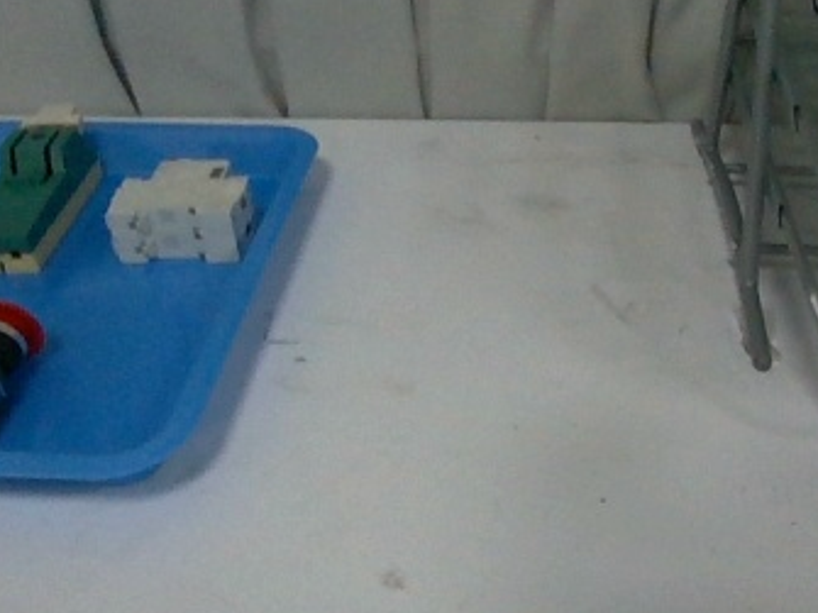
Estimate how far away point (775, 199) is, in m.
0.513
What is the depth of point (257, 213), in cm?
58.9
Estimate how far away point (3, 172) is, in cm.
60.4
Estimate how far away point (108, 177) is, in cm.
65.2
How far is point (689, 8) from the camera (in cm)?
67.5
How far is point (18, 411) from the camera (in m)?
0.464
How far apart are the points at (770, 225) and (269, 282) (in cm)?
27.4
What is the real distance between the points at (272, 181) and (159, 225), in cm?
7.9
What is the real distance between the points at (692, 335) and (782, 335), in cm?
5.0
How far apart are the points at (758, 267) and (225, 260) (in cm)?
31.6
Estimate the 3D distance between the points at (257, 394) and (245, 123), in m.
0.330
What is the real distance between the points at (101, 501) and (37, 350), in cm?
9.2
